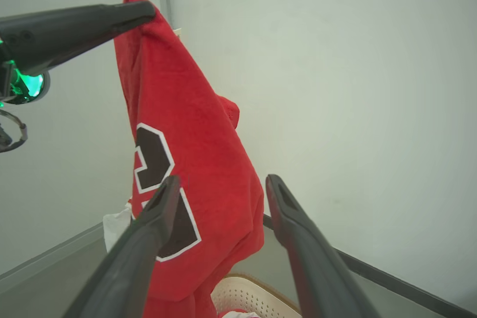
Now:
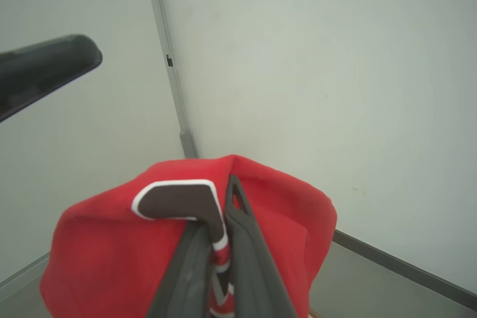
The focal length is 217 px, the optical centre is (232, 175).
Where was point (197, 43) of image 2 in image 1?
hidden
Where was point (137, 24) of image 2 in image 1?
hidden
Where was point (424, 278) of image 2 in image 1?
[397, 284]
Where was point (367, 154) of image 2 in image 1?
[343, 169]
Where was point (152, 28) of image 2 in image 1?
hidden
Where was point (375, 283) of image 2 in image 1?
hidden
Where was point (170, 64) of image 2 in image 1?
hidden
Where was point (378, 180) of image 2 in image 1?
[353, 192]
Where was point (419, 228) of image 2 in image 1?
[389, 236]
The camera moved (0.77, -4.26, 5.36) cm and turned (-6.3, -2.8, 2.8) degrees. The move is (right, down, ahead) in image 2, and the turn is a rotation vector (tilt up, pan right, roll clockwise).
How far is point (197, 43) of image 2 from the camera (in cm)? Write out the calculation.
Match in image 1: hidden, so can't triangulate
Depth: about 67.2 cm
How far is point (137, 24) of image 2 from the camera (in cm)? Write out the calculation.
Match in image 1: hidden, so can't triangulate
Depth: about 57.7 cm
